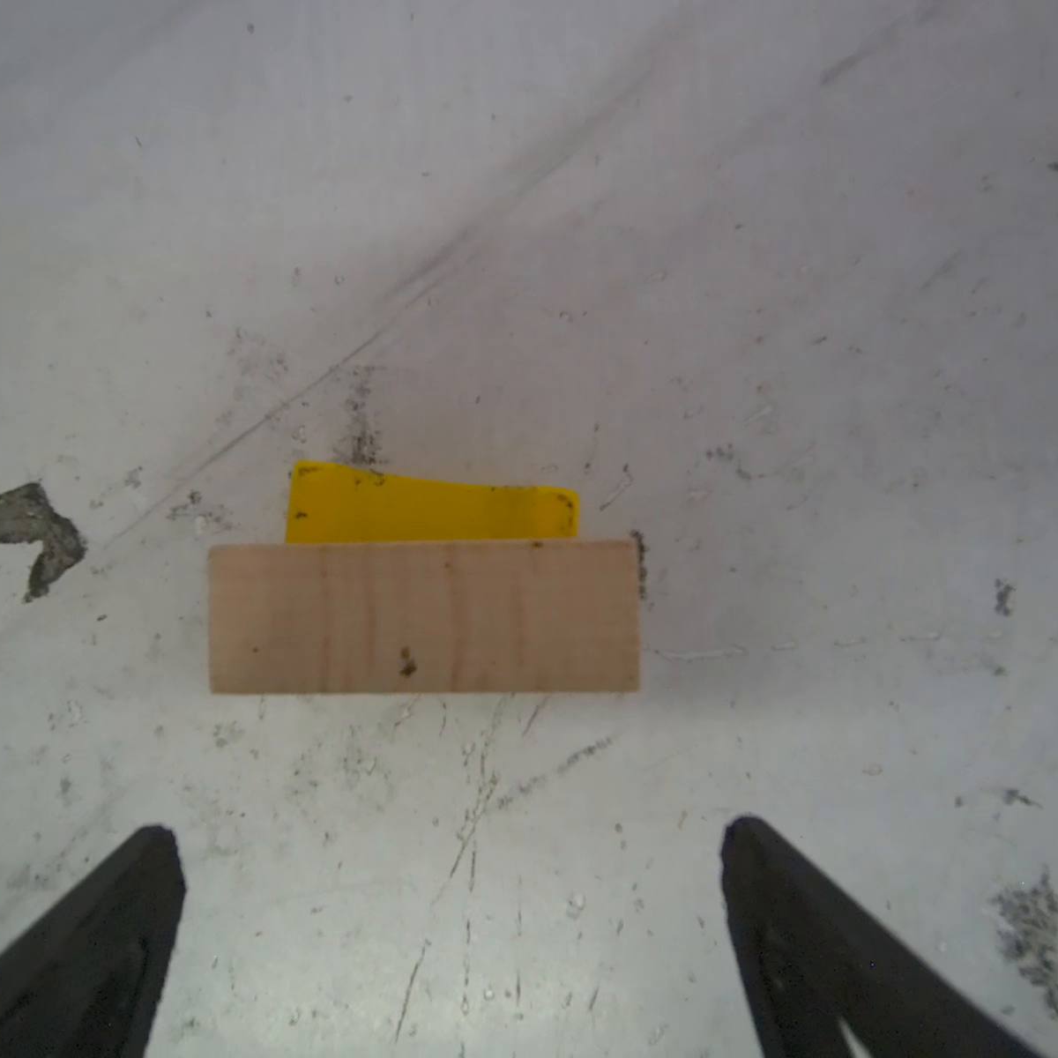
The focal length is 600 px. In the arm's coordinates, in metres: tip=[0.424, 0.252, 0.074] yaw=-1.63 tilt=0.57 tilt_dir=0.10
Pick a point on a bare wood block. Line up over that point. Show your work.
Bare wood block: at (467, 614)
Going straight down, the gripper lands at: (458, 755)
Offset right in the image ≈ 0.005 m
Offset up in the image ≈ 0.034 m
Image right, in the arm's axes = (cos(yaw), sin(yaw)) = (cos(-1.63), sin(-1.63)) = (-0.059, -0.998)
Image up, in the arm's axes = (-sin(yaw), cos(yaw)) = (0.998, -0.059)
Move = offset right * image right + offset up * image up = 0.005 * (-0.059, -0.998) + 0.034 * (0.998, -0.059) = (0.034, -0.007) m
Goal = tip + move = (0.424, 0.252) + (0.034, -0.007) = (0.458, 0.245) m
Distance to move = sqrt(0.034^2 + (-0.007)^2) = 0.035 m
Lined up before moving (within 0.02 m)? 0.035 >= 0.02, so no
